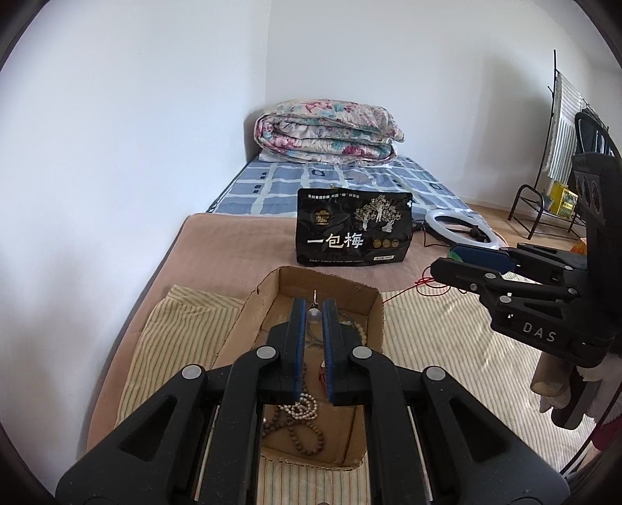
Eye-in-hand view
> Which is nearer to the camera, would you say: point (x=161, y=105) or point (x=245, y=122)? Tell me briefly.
Closer: point (x=161, y=105)
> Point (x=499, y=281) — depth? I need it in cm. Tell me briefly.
Roughly 11.0 centimetres.
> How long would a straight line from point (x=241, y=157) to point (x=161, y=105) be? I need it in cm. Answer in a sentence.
It's about 68.5 centimetres.
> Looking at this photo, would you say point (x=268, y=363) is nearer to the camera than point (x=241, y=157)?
Yes
